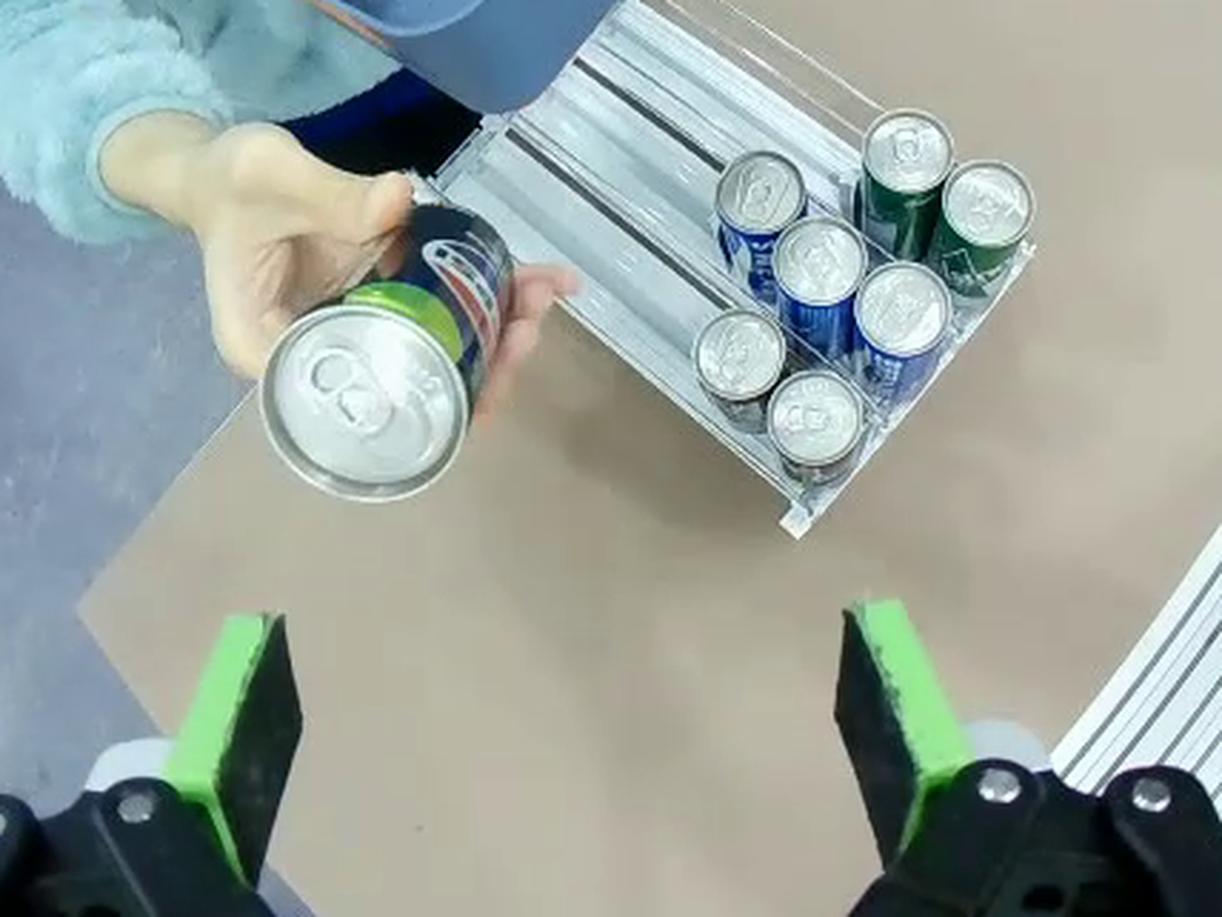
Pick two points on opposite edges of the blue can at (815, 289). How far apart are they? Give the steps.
Real size ≈ 4.2 cm
Edge pixels: (778, 289), (855, 289)
Size in the image = 855 - 778 = 77 px
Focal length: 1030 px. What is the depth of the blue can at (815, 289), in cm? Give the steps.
Distance = focal length × real size / size in the image = 1030 × 4.2 / 77 = 56.2 cm
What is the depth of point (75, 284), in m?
1.938
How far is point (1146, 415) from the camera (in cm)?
60.6
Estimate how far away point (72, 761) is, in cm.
163.2
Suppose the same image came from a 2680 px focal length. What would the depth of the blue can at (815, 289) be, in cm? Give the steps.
Distance = focal length × real size / size in the image = 2680 × 4.2 / 77 = 146.2 cm
